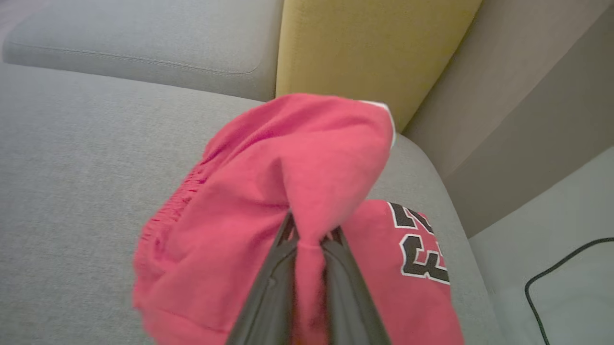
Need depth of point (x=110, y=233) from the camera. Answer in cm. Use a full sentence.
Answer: The z-distance from the camera to point (x=110, y=233) is 20.5 cm.
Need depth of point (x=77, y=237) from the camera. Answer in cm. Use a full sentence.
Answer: The z-distance from the camera to point (x=77, y=237) is 19.7 cm.
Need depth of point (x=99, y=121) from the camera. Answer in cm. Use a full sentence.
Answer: The z-distance from the camera to point (x=99, y=121) is 28.5 cm.
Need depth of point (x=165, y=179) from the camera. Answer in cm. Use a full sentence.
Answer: The z-distance from the camera to point (x=165, y=179) is 25.0 cm.
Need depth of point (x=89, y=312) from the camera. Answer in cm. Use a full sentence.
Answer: The z-distance from the camera to point (x=89, y=312) is 17.1 cm.
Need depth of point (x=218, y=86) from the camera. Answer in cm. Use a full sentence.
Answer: The z-distance from the camera to point (x=218, y=86) is 48.9 cm.
